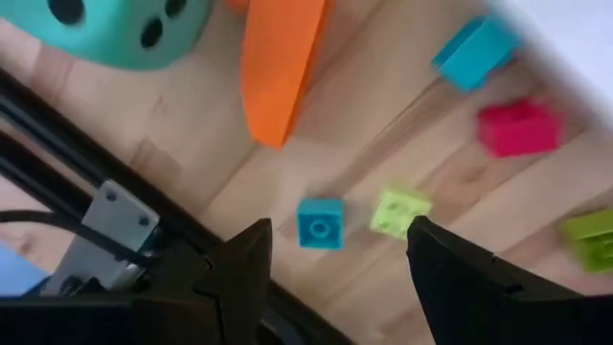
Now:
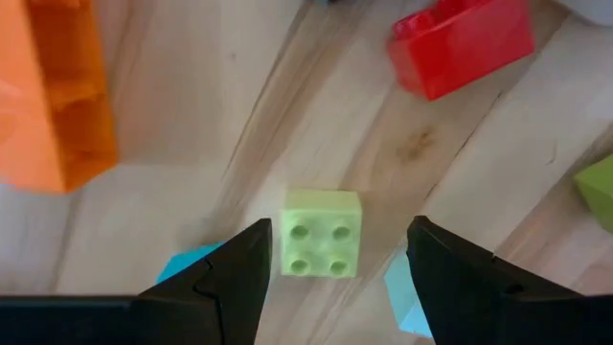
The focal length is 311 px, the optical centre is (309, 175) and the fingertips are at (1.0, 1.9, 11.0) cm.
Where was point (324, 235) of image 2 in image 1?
[406, 212]
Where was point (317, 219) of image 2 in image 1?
[405, 202]
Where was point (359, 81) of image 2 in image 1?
[452, 131]
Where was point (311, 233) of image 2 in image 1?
[399, 209]
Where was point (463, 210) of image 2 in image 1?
[487, 222]
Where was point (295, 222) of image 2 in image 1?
[392, 200]
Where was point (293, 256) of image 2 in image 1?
[383, 219]
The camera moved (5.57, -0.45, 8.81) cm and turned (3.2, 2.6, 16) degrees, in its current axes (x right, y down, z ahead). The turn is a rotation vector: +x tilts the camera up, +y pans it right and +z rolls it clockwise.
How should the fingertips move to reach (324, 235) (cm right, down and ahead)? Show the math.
In image 1: (406, 212)
Lens distortion: small
Corrected for the turn = (406, 212) rotated by (-3.2, -2.6, -16) degrees = (400, 203)
Shift in x = 400 - 324 = 76 px
Pixels from centre = 400 - 309 = 91 px
Depth = (focal length × move right - pixels from centre × move ahead) / shift = (311 × 5.57 - 91 × 8.81) / 76 = (1732.27 - 801.71) / 76 = 930.56 / 76 = 12.2 cm
Right of the camera = (x - centre x) × depth / focal length = (324 - 309) × 12.2 / 311 = 0.6 cm
Down from the camera = (y - centre y) × depth / focal length = (235 - 175) × 12.2 / 311 = 2.4 cm
From the fingertips = (right, down, depth) - fingertips = (0.6, 2.4, 12.2) - (1.0, 1.9, 11.0) = (-0.4, 0.5, 1.2) cm
Between the fingers? maybe
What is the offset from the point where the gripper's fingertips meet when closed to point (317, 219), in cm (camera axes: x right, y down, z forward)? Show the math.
In image 1: (405, 202)
Lens distortion: small
Corrected for the turn = (405, 202) rotated by (-3.2, -2.6, -16) degrees = (396, 194)
Shift in x = 396 - 317 = 79 px
Pixels from centre = 396 - 309 = 87 px
Depth = (focal length × move right - pixels from centre × move ahead) / shift = (311 × 5.57 - 87 × 8.81) / 79 = (1732.27 - 766.47) / 79 = 965.8 / 79 = 12.2 cm
Right of the camera = (x - centre x) × depth / focal length = (317 - 309) × 12.2 / 311 = 0.3 cm
Down from the camera = (y - centre y) × depth / focal length = (219 - 175) × 12.2 / 311 = 1.7 cm
From the fingertips = (right, down, depth) - fingertips = (0.3, 1.7, 12.2) - (1.0, 1.9, 11.0) = (-0.7, -0.2, 1.2) cm
Between the fingers? maybe
